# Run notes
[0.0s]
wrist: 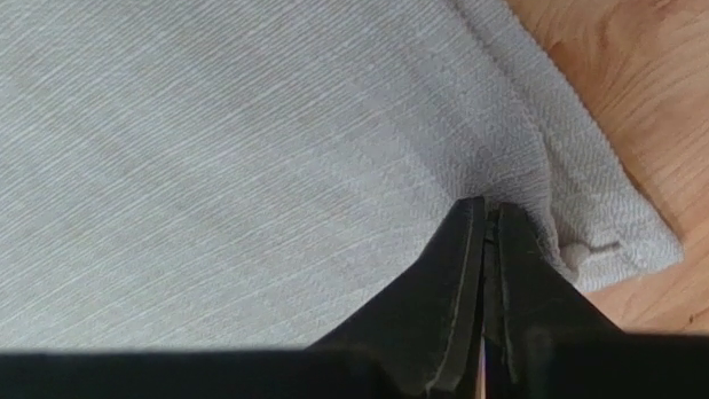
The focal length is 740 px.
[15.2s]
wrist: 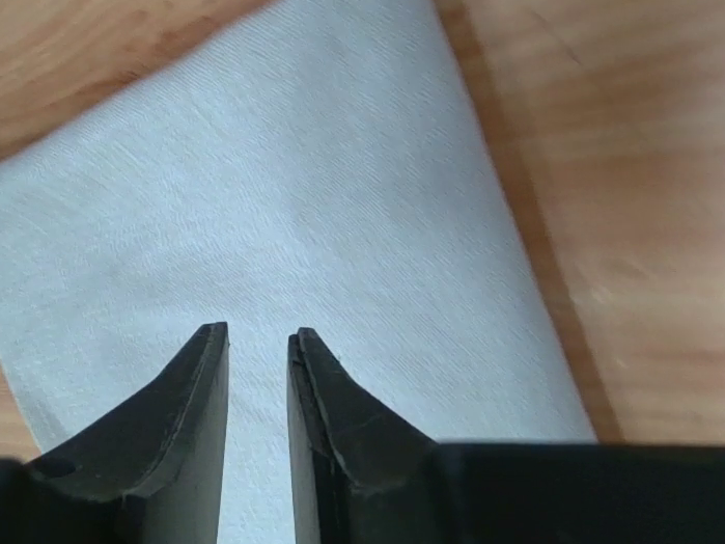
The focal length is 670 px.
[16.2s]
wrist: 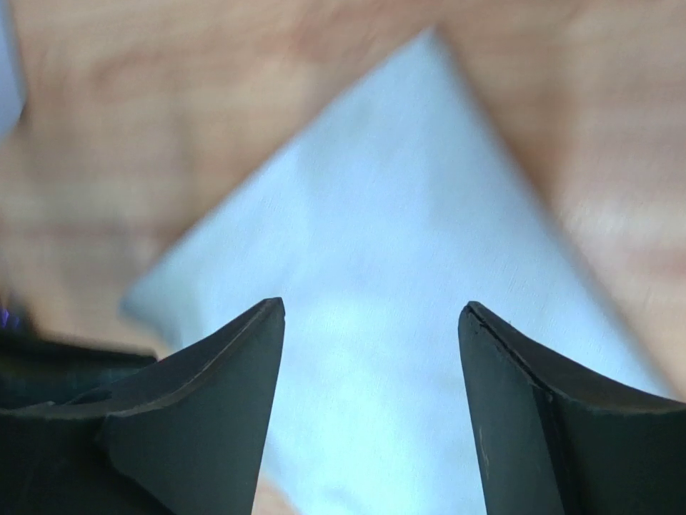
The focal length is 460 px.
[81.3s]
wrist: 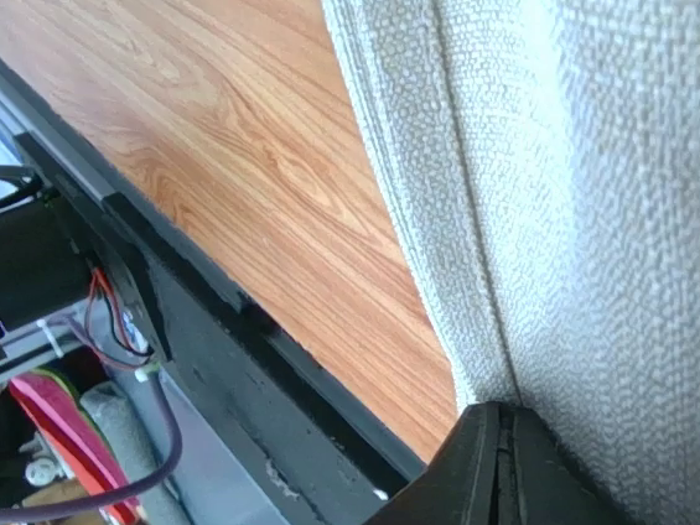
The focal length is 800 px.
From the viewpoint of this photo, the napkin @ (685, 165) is 8.4 centimeters away.
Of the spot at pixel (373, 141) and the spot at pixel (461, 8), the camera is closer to the spot at pixel (461, 8).
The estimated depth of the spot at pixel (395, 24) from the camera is 12.9 centimeters.
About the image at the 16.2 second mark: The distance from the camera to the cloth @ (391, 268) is 25.6 centimeters.
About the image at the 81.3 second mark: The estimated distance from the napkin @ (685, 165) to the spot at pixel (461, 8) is 4.6 centimeters.
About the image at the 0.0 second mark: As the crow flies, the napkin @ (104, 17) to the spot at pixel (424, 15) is 6.3 centimeters.
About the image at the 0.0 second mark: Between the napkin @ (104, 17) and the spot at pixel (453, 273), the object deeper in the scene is the napkin @ (104, 17).
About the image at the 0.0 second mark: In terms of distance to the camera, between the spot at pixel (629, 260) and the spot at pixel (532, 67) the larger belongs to the spot at pixel (629, 260).
